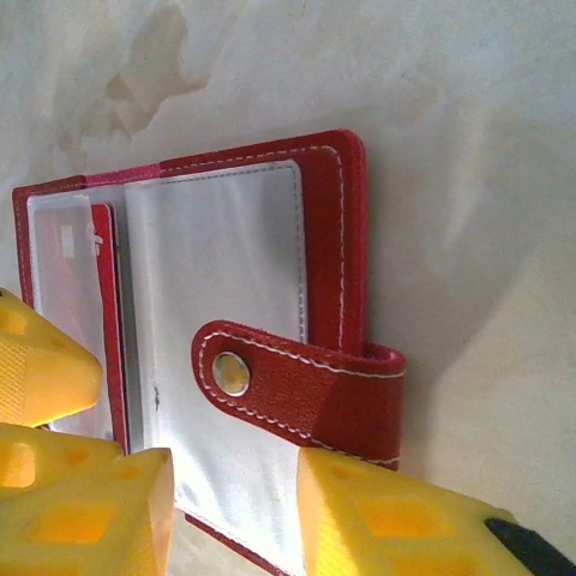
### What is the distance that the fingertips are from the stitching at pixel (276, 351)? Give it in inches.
About 1 inch.

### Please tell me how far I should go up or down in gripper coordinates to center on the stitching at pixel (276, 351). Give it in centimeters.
Go 2 centimeters up.

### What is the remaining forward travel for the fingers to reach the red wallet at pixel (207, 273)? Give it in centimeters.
About 4 centimeters.

